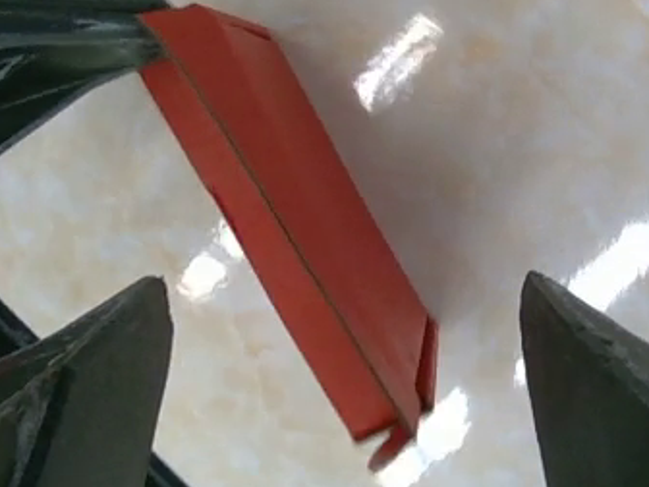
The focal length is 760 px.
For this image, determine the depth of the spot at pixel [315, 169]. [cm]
From where the picture was taken, the spot at pixel [315, 169] is about 23.6 centimetres away.
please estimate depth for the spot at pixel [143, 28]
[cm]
Looking through the camera, the spot at pixel [143, 28] is about 18.9 centimetres away.
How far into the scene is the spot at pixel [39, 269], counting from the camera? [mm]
From the viewpoint of this photo, the spot at pixel [39, 269] is 320 millimetres away.
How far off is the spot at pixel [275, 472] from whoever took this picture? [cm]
Looking through the camera, the spot at pixel [275, 472] is about 31.7 centimetres away.
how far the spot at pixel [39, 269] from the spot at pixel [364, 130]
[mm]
From the spot at pixel [39, 269] to the spot at pixel [364, 130] it is 148 millimetres.
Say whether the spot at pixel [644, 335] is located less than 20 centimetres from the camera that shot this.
no
